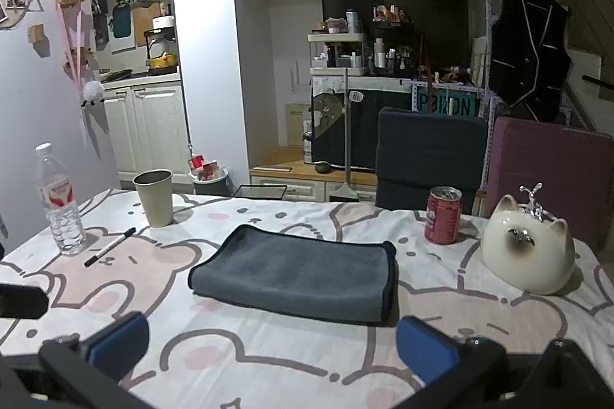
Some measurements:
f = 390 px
- For the log: distance between the plastic bottle seen at (54, 180) and the paper cup seen at (154, 185)? Use centimetres. Leave out the unit.
= 20.0
- Estimate the paper cup's real width, not how big it looks in the image. Use centimetres. Leave out the unit.
= 6.6
- From end to end, how long is the paper cup? Use centimetres. Leave out the unit.
= 11.9
- I want to know how far the paper cup is from the camera. Use centimetres. Leave out the unit.
= 72.4
- The white cat-shaped ceramic — depth? Use centimetres. Leave out the unit.
= 48.6
